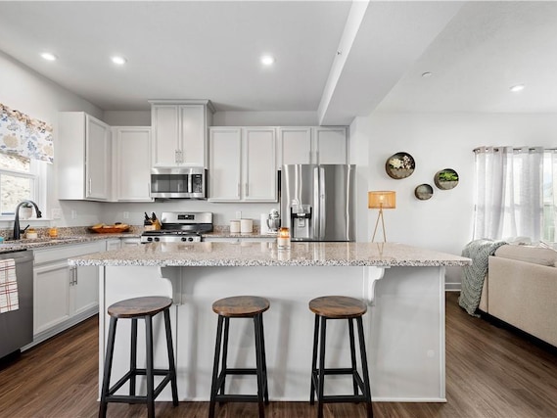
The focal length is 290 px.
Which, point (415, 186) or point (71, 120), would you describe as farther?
point (415, 186)

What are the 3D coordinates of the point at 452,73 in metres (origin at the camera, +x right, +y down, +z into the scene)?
(1.89, -1.46, 3.09)

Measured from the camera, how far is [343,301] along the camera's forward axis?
164 centimetres

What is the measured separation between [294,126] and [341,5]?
2042 millimetres

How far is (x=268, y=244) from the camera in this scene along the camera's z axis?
237 cm

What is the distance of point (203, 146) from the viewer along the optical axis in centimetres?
387

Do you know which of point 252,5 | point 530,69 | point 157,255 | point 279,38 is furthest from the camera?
point 530,69

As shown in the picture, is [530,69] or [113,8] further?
[530,69]

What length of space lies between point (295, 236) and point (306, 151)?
48.4 inches

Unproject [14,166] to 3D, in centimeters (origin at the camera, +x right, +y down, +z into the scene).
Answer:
(-265, -42, 290)

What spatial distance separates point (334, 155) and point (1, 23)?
3494 millimetres

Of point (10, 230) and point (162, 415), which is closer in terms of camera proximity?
point (162, 415)

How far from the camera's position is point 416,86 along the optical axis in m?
3.43

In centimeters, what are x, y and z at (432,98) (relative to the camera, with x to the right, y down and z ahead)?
(205, -148, 380)

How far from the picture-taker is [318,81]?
3.21 meters

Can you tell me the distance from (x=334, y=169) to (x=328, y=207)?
0.47 m

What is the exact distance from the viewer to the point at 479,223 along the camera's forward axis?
13.8ft

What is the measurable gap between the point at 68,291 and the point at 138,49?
2413mm

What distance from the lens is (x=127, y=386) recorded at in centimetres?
180

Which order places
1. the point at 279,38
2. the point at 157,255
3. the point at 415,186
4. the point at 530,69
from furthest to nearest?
1. the point at 415,186
2. the point at 530,69
3. the point at 279,38
4. the point at 157,255

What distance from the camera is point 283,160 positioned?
3.98 m

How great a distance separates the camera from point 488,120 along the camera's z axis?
14.2 feet

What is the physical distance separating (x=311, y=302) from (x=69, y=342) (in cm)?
244
